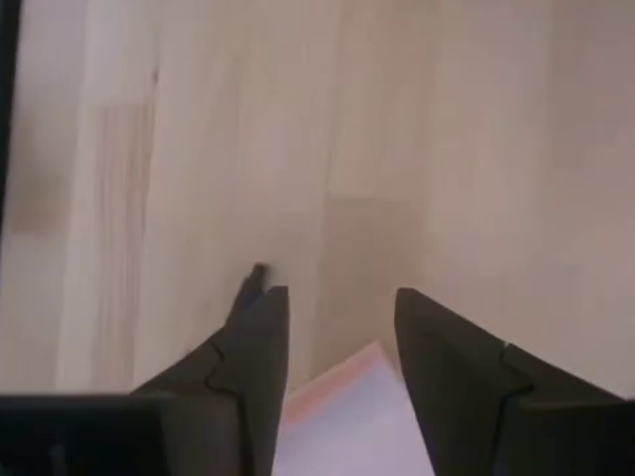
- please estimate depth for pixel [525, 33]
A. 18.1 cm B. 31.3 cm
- A
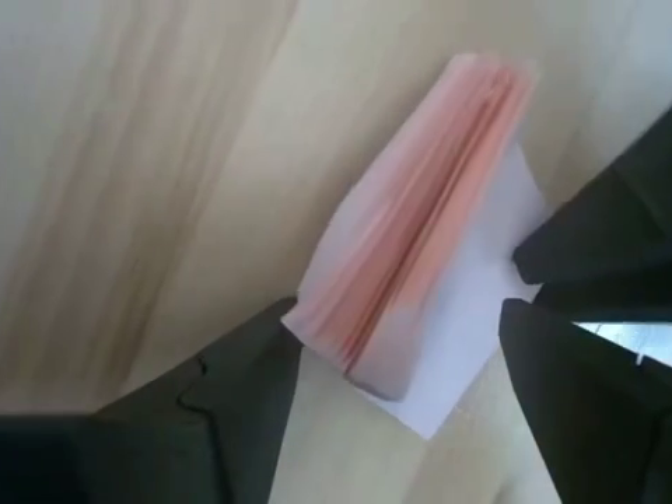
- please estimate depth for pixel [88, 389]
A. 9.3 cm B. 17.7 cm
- A
